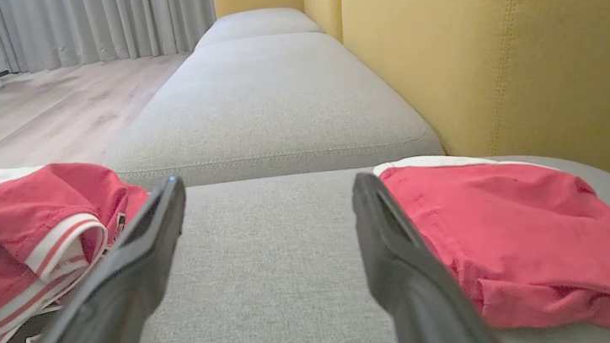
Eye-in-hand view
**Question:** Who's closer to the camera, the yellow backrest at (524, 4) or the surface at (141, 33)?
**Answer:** The yellow backrest at (524, 4).

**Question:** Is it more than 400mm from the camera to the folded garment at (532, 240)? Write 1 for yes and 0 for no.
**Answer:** 0

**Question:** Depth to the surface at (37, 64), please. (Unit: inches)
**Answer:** 136.4in.

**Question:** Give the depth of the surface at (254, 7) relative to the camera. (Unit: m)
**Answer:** 2.625m.

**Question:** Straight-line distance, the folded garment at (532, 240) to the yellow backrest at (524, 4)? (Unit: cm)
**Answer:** 36.9cm.

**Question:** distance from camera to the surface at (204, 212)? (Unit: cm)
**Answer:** 38.3cm.

